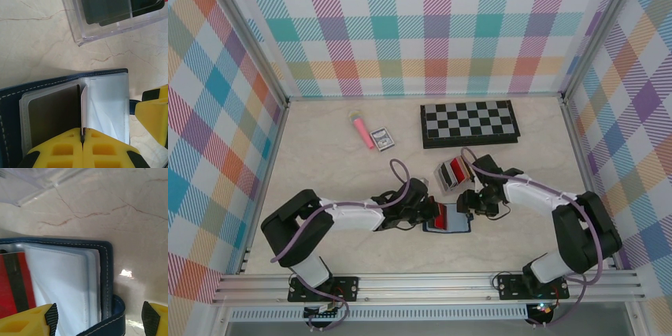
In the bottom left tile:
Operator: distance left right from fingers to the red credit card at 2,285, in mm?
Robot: left: 79 millimeters
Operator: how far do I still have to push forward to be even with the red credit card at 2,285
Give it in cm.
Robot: approximately 2.5 centimeters
